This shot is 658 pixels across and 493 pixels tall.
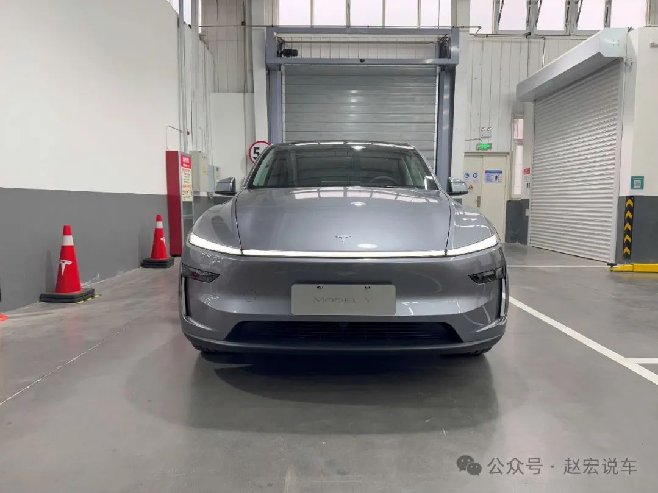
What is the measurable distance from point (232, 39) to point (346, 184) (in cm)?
900

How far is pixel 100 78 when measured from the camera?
5.15m

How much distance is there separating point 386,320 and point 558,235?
8.12m

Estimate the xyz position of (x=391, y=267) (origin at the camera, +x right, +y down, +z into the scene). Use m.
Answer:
(0.25, 0.09, 1.85)

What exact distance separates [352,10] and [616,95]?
5.82 m

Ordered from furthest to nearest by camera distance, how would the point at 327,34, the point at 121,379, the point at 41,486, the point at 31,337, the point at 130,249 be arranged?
the point at 327,34 > the point at 130,249 > the point at 31,337 > the point at 121,379 > the point at 41,486

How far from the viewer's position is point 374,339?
1.89 metres

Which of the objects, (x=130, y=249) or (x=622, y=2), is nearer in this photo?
(x=130, y=249)

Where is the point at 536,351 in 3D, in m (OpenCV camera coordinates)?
(1.25, 0.64, 2.77)

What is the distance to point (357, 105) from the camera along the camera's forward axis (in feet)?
32.1

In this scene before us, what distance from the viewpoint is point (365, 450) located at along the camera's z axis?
1.68 m

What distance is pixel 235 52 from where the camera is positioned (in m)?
10.4

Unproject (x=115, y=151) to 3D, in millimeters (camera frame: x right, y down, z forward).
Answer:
(-2555, -1139, 5494)

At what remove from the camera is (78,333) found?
10.3 feet

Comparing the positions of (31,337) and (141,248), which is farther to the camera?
(141,248)

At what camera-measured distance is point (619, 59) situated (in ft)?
21.9

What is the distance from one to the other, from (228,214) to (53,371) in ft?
4.22

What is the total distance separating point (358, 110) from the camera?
32.1ft

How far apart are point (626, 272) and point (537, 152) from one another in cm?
414

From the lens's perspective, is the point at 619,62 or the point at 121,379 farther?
the point at 619,62

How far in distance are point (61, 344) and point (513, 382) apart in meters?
2.67

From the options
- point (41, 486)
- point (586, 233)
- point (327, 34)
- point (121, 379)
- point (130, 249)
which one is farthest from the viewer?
point (327, 34)

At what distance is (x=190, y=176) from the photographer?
7.73 metres
